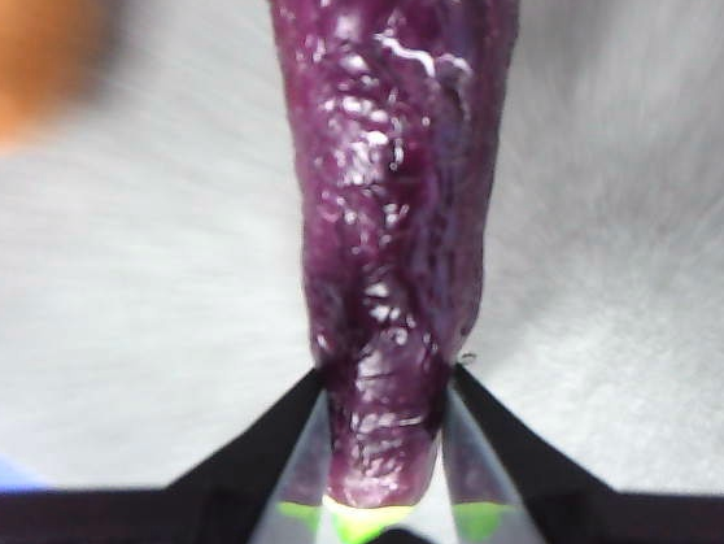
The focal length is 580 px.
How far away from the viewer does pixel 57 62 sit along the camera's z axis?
0.516ft

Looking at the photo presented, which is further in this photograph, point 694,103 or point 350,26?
point 694,103

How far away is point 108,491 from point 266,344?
14.2 cm

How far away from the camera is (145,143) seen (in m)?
0.188

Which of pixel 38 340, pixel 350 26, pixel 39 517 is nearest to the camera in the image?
pixel 39 517

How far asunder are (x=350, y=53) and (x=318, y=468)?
0.246 feet

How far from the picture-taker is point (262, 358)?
0.665 ft

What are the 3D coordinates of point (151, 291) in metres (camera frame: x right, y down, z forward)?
(-0.072, 0.007, 0.203)

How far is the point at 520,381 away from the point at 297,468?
0.110 meters

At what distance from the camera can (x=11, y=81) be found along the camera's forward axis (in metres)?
0.148

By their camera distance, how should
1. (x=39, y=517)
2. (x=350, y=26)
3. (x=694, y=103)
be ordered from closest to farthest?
(x=39, y=517) < (x=350, y=26) < (x=694, y=103)

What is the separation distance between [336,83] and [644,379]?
142 mm

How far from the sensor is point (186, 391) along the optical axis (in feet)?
0.695

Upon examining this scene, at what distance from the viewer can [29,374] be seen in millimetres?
222

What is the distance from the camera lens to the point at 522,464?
0.087 metres

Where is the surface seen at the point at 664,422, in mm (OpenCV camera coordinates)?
(95, 47, 180)

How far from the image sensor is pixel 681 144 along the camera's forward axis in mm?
158

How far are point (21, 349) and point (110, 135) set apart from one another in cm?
9.0

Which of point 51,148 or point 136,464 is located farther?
point 136,464

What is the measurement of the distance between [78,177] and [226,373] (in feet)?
0.265

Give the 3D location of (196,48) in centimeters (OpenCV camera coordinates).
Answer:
(-4.9, -6.6, 17.5)

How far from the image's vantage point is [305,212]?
10.6 cm

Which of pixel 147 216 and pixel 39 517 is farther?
pixel 147 216
